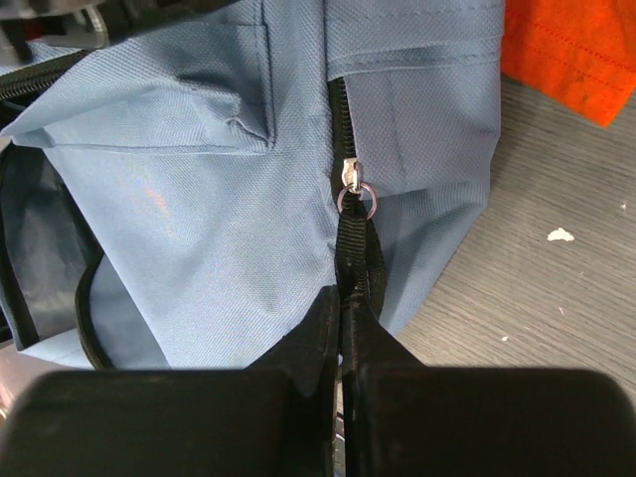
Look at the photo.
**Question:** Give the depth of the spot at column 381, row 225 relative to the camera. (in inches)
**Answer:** Approx. 5.5 in.

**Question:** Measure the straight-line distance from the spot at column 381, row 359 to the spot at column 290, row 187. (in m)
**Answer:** Approx. 0.077 m.

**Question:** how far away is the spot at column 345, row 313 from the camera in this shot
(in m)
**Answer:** Approx. 0.113 m.

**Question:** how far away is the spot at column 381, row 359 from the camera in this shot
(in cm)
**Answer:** Approx. 8.2 cm.

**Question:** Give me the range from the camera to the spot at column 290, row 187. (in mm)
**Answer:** Approx. 144 mm.

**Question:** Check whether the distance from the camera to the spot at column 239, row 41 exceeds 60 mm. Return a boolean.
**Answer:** True

